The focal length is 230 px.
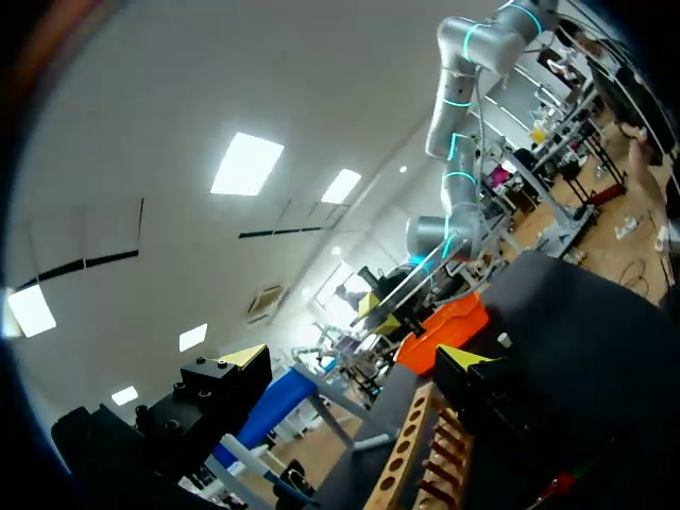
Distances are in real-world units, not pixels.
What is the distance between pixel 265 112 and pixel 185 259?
5.620 ft

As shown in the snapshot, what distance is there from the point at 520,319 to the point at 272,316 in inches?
214.35

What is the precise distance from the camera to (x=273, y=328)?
17.743ft

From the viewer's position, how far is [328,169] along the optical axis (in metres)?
2.816

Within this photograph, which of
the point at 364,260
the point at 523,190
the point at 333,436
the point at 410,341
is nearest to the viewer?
the point at 410,341

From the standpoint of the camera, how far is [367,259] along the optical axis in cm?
553.7

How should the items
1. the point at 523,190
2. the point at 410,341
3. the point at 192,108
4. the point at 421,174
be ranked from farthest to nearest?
the point at 421,174
the point at 523,190
the point at 192,108
the point at 410,341

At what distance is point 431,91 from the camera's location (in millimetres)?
2705

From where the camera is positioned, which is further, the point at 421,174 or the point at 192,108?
the point at 421,174

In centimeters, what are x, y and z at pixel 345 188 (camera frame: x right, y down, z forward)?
(-8.9, -123.6, 344.8)

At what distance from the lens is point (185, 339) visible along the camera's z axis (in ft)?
9.318

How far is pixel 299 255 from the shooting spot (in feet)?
13.573

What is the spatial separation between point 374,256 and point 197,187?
14.337 ft

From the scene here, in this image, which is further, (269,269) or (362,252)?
(362,252)

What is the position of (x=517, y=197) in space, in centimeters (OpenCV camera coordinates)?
(337.6, -140.5, 351.0)

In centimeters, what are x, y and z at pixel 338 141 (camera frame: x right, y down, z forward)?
(-16.0, -153.3, 247.9)

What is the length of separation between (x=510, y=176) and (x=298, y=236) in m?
4.575

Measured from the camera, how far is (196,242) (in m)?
1.963

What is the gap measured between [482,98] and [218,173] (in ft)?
19.763

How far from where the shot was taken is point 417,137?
3541 millimetres

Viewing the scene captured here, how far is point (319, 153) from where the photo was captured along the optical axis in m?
2.433

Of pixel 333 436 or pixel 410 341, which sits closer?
pixel 410 341

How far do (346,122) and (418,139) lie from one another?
198.7 centimetres
